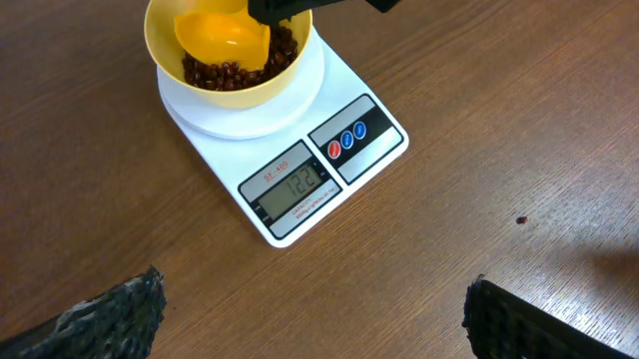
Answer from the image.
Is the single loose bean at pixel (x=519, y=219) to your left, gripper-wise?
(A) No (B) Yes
A
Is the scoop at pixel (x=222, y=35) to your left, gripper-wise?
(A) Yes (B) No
A
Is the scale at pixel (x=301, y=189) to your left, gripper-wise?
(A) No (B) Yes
B
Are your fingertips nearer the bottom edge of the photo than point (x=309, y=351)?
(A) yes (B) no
B
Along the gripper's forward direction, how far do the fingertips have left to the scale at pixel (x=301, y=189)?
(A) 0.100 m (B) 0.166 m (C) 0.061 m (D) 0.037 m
B
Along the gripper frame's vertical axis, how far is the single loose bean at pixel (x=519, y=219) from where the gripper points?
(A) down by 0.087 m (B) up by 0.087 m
A
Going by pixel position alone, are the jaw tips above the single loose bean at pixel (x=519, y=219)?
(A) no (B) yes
A
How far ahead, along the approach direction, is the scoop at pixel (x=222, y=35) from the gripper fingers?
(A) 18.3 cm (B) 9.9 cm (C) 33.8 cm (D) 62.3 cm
A
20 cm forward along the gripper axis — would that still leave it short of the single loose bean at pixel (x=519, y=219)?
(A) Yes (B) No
B
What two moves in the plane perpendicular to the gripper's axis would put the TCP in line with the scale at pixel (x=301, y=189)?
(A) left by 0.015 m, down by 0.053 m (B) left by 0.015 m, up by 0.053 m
A
